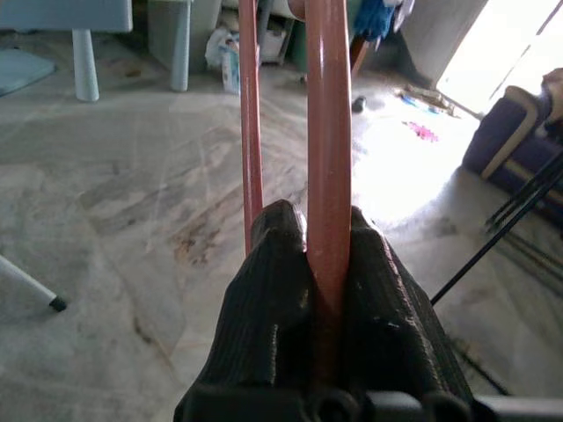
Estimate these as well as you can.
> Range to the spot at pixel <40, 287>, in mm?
Looks like 799 mm.
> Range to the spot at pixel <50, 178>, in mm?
Looks like 1058 mm.
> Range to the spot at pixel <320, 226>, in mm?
Looks like 65 mm.
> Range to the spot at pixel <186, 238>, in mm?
Looks like 1061 mm.
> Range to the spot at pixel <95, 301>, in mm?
Looks like 856 mm.
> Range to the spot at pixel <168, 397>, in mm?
Looks like 774 mm.
